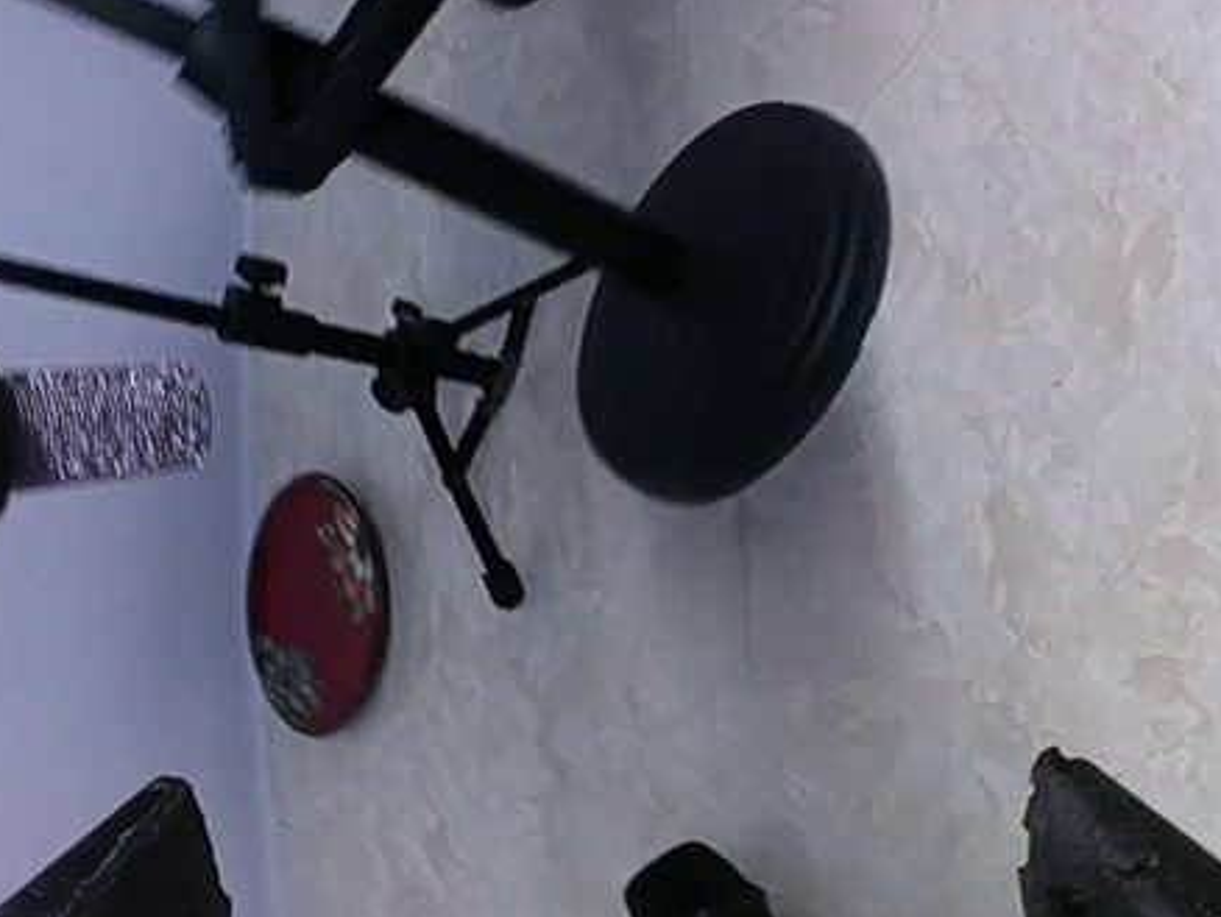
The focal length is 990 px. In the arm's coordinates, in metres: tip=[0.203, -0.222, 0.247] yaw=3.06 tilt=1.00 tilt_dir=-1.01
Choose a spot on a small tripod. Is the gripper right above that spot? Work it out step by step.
Small tripod: at (416, 358)
Going straight down, the gripper lands at: (1148, 659)
Gap right in the image ≈ -0.272 m
Gap up in the image ≈ 0.139 m
Image right, in the arm's axes = (cos(yaw), sin(yaw)) = (cos(3.06), sin(3.06)) = (-0.997, 0.082)
Image up, in the arm's axes = (-sin(yaw), cos(yaw)) = (-0.082, -0.997)
Move = gap right × image right + gap up × image up = -0.272 × (-0.997, 0.082) + 0.139 × (-0.082, -0.997) = (0.260, -0.161) m
Goal = tip + move = (0.203, -0.222) + (0.260, -0.161) = (0.463, -0.383) m
Length of the move = √(0.260² + (-0.161)²) = 0.306 m
Lined up (within 0.02 m)? 0.306 ≥ 0.02, so no
